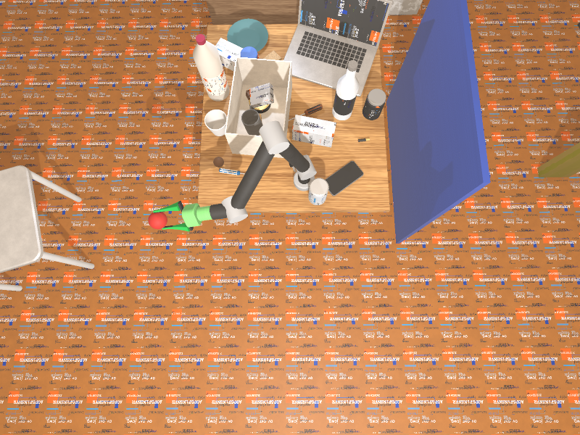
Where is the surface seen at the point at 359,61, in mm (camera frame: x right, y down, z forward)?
(277, -623, 1575)

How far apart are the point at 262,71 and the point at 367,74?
42.2cm

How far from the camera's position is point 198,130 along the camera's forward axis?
7.341ft

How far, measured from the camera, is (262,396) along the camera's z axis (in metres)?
1.900

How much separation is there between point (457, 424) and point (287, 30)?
1.943m

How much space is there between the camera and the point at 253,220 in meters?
2.109

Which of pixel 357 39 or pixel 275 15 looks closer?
pixel 357 39

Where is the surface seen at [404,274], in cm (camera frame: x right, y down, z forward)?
(58.9, 29.4, 203.0)

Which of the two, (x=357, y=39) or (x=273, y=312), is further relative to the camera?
(x=273, y=312)

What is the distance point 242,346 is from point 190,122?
1269 millimetres

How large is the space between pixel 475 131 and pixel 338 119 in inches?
20.89

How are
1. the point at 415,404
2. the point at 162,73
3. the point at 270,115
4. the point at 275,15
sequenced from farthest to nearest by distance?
the point at 162,73 → the point at 415,404 → the point at 275,15 → the point at 270,115

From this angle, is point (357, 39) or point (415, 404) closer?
point (357, 39)

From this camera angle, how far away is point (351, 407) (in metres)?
1.884

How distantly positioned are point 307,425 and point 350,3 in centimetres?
183.4

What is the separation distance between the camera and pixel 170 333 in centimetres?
197.4

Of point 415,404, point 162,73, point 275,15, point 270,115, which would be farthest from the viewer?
point 162,73

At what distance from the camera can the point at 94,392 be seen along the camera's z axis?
6.278ft

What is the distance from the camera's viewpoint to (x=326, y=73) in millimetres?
1566

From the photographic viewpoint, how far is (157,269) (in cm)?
205.2

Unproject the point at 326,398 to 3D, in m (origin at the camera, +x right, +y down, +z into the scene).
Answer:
(0.176, 0.871, 1.894)

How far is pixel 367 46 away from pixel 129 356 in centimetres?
180.8

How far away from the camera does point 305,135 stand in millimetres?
1454
